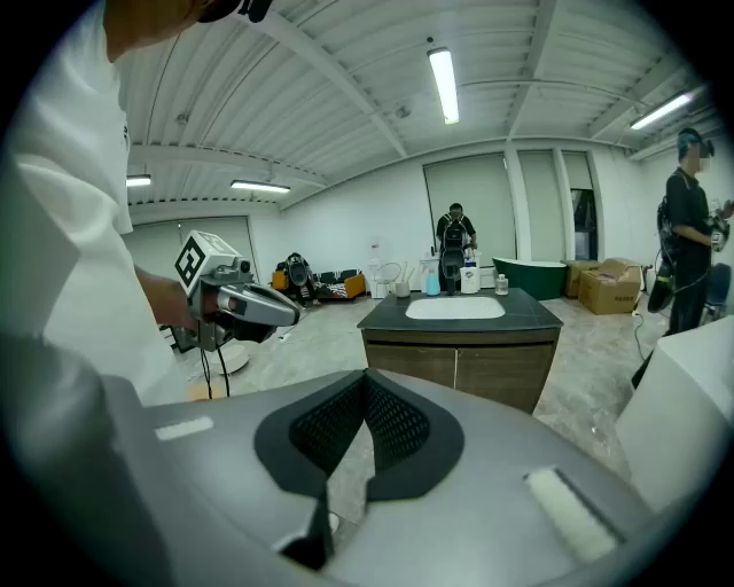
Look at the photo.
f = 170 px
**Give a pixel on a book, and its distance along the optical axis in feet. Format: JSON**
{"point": null, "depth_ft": null}

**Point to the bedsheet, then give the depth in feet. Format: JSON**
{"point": null, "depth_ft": null}

